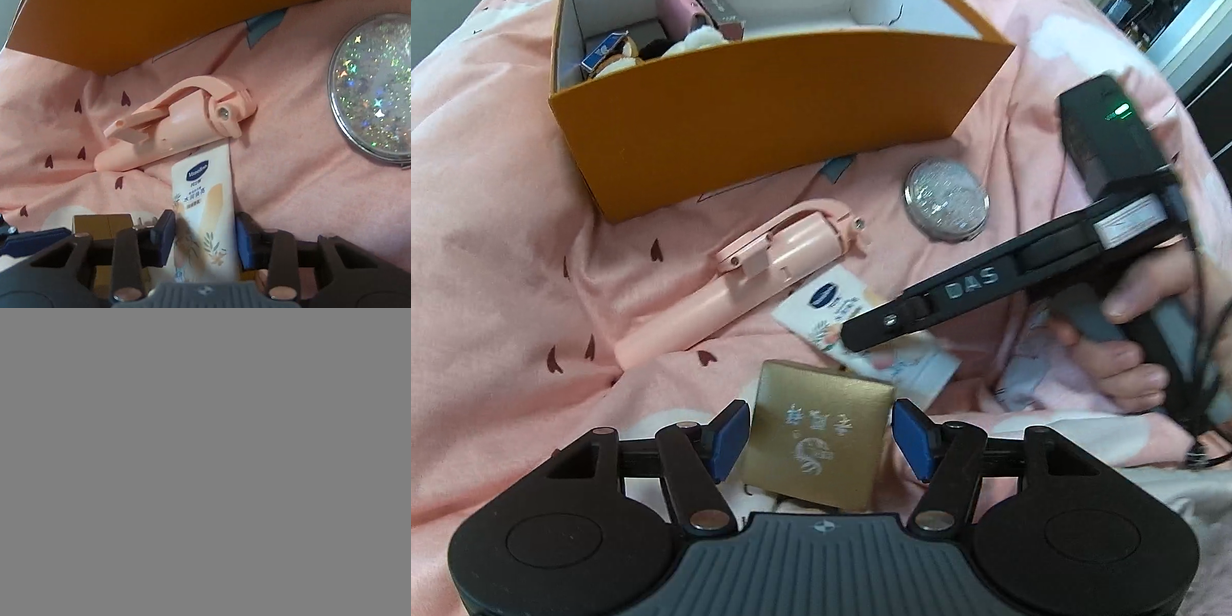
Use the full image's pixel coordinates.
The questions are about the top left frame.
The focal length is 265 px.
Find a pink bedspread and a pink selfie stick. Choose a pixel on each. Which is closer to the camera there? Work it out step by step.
Pink bedspread: pixel (334, 172), depth ~ 11.1 cm
Pink selfie stick: pixel (182, 127), depth ~ 15.9 cm
Depths: 11.1 < 15.9
Closer to the camera: pink bedspread
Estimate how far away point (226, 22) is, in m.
0.155
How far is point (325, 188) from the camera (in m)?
0.112
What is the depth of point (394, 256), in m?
0.084
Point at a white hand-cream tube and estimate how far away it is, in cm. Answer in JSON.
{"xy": [205, 200], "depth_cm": 14.7}
